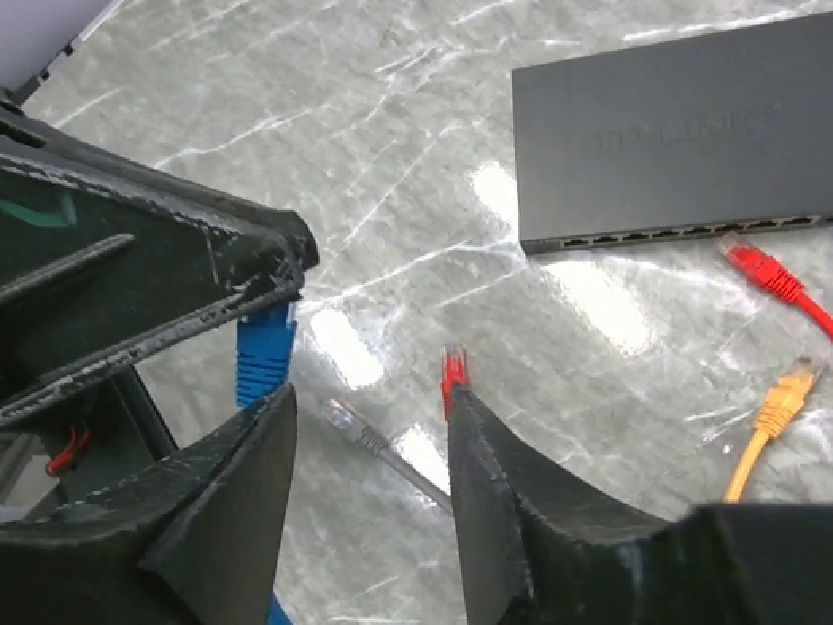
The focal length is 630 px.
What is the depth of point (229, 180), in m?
0.424
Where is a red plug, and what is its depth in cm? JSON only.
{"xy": [754, 263], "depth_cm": 29.9}
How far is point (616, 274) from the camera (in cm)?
33.1
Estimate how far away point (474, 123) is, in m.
0.372
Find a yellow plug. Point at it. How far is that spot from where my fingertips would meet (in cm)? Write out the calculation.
Where the fingertips would meet: pixel (367, 400), depth ≈ 14.9 cm
Yellow plug: pixel (786, 398), depth ≈ 28.4 cm
Forward = object depth - fingertip depth = 28.4 - 14.9 = 13.5 cm
Right of the fingertips ≈ 18.7 cm
Down from the fingertips ≈ 1.6 cm
Distance = √(forward² + right² + down²) = √(13.5² + 18.7² + 1.6²) = 23.1 cm
